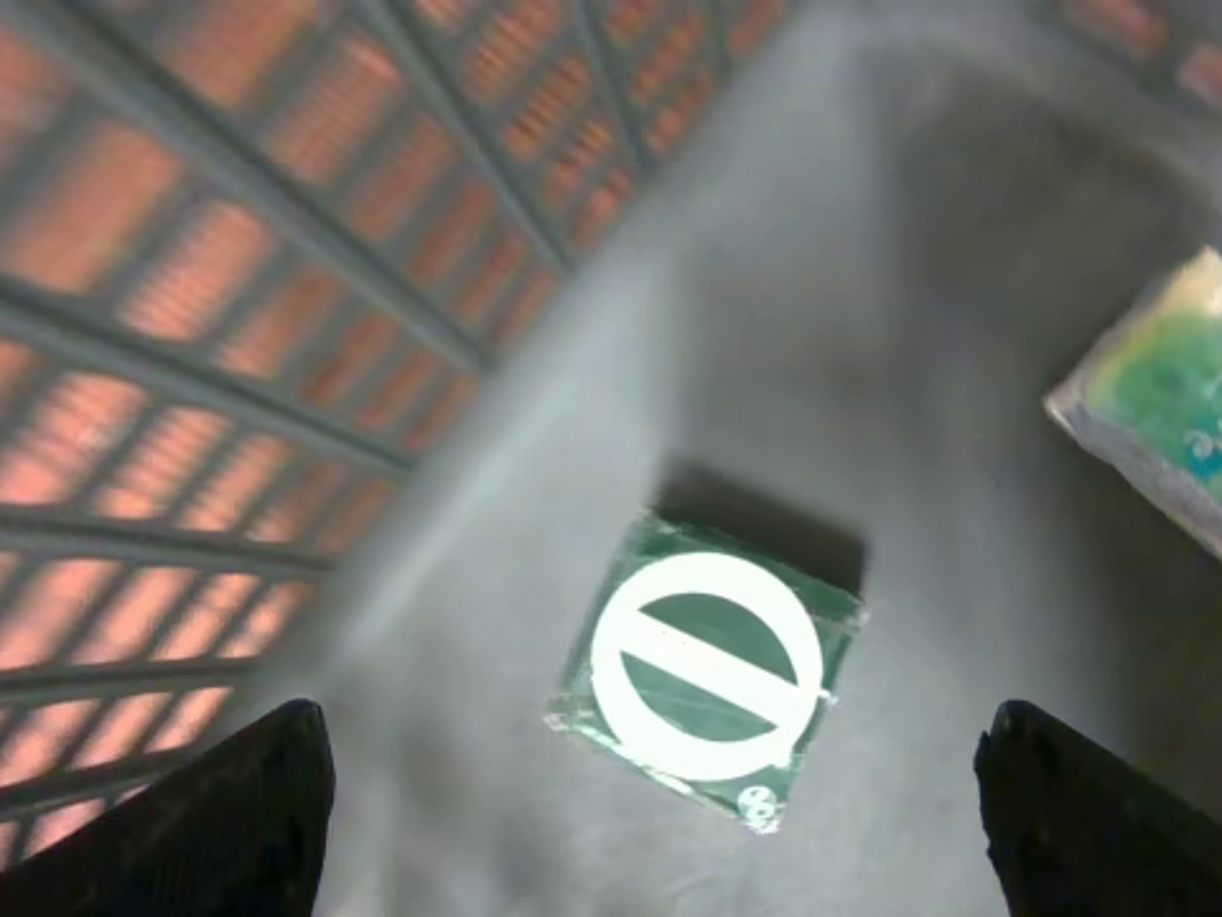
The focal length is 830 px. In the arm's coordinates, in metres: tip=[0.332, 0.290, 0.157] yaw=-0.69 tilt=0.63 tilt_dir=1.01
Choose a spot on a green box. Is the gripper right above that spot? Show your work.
Green box: pixel (719, 635)
Spot straight below the gripper: (685, 671)
Gap right in the picture ≈ 0.009 m
Gap up in the picture ≈ 0.008 m
Picture right, in the arm's axes = (cos(yaw), sin(yaw)) = (cos(-0.69), sin(-0.69)) = (0.771, -0.637)
Picture up, in the arm's axes = (-sin(yaw), cos(yaw)) = (0.637, 0.771)
Move = gap right × picture right + gap up × picture up = 0.009 × (0.771, -0.637) + 0.008 × (0.637, 0.771) = (0.012, 0.000) m
Goal = tip + move = (0.332, 0.290) + (0.012, 0.000) = (0.344, 0.290) m
Length of the move = √(0.012² + 0.000²) = 0.012 m
Lined up (within 0.02 m)? 0.012 < 0.02, so yes
